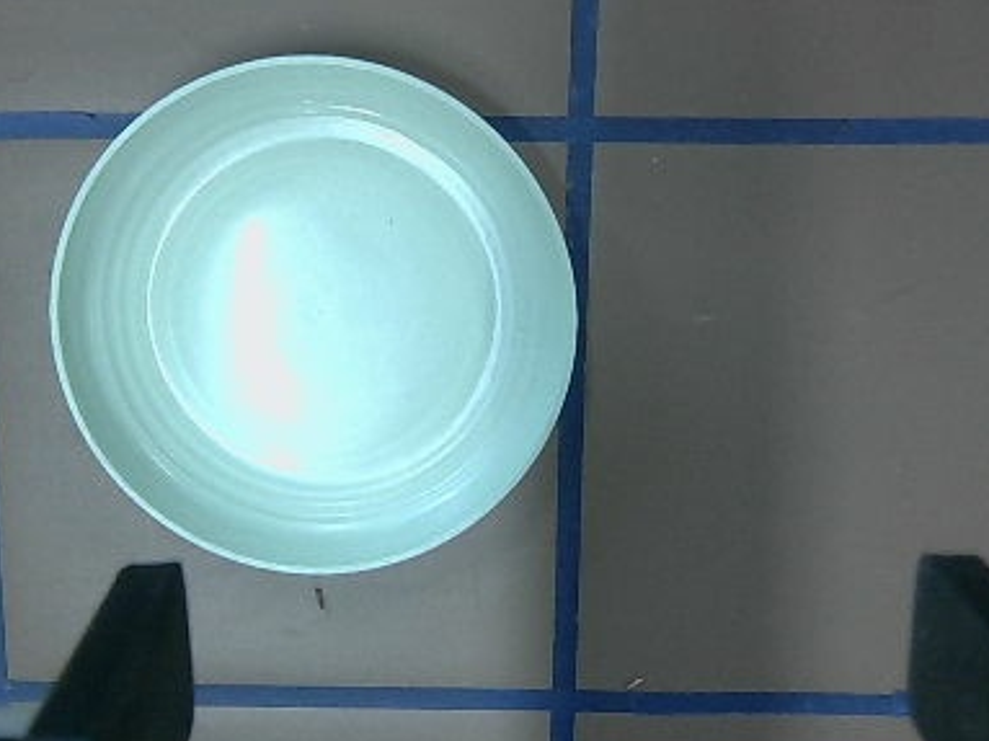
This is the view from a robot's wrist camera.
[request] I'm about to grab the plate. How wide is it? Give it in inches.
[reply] About 7.7 inches
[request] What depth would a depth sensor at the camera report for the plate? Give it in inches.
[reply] About 18.4 inches
